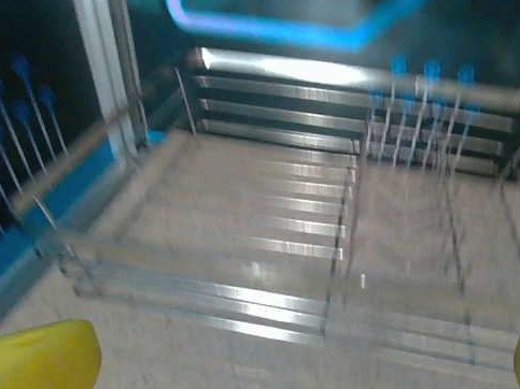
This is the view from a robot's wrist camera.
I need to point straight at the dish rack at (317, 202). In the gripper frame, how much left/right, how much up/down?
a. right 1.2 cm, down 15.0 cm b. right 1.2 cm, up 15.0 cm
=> a
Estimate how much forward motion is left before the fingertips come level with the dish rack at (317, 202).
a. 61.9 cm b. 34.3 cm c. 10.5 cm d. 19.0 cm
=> b
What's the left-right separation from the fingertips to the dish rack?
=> right 1.2 cm
